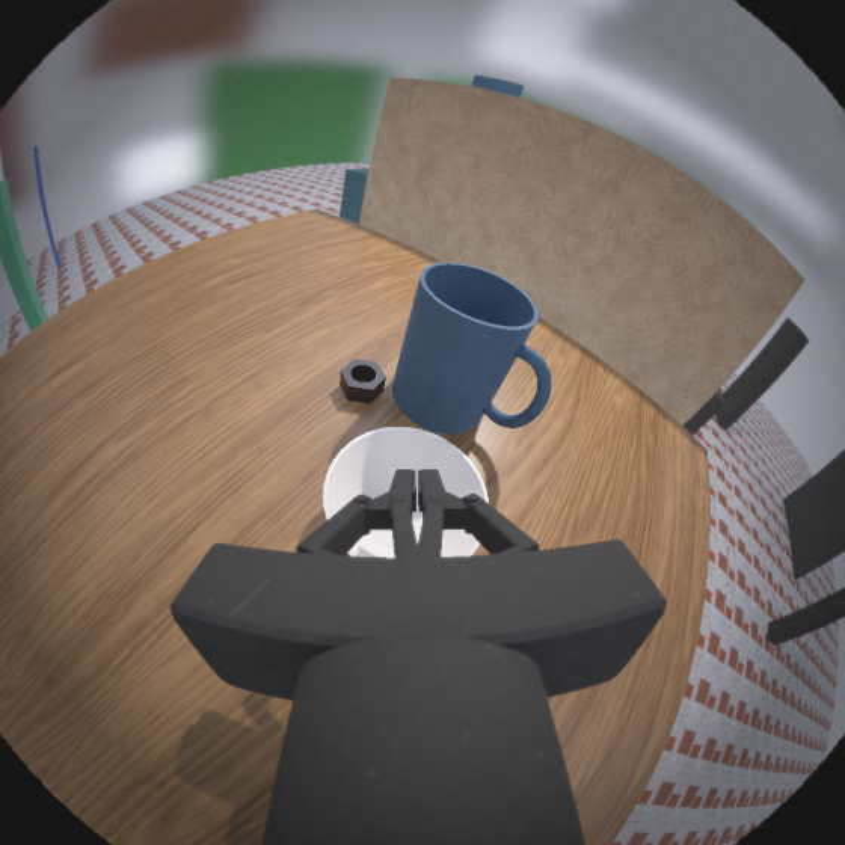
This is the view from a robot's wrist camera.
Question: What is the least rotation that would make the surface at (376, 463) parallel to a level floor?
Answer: 55 deg

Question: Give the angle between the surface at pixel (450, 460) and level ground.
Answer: 58 deg

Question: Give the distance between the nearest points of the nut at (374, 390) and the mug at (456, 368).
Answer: 0.3 in

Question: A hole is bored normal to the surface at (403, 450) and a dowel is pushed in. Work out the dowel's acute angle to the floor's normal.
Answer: 56 deg

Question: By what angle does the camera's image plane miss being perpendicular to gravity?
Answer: 40 deg

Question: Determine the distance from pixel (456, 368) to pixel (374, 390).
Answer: 2.9 in

